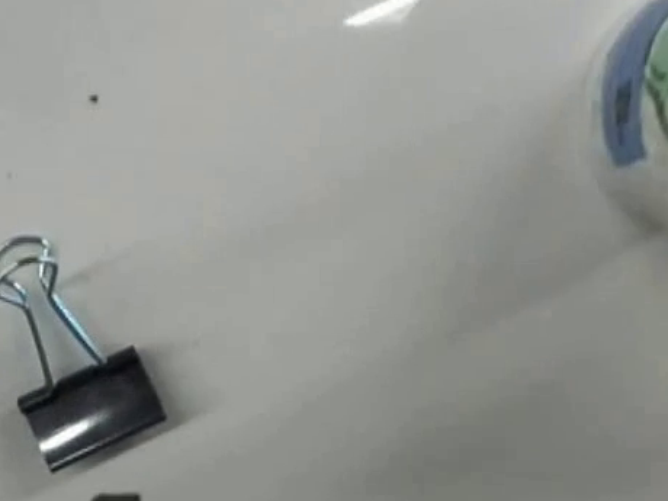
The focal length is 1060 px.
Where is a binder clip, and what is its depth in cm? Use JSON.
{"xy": [93, 407], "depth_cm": 26.8}
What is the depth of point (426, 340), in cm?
28.9
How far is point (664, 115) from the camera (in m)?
0.23
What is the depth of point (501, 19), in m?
0.27
